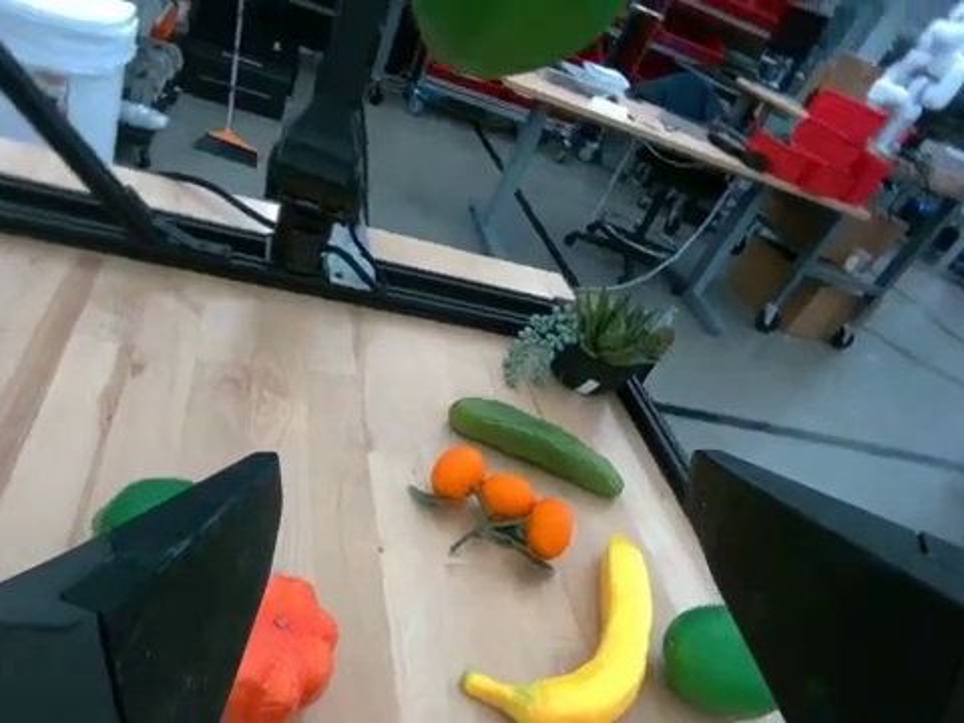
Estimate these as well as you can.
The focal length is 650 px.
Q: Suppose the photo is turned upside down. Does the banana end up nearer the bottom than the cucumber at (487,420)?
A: No.
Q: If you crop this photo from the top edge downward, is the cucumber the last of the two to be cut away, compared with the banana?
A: No.
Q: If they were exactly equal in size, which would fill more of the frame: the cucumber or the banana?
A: The banana.
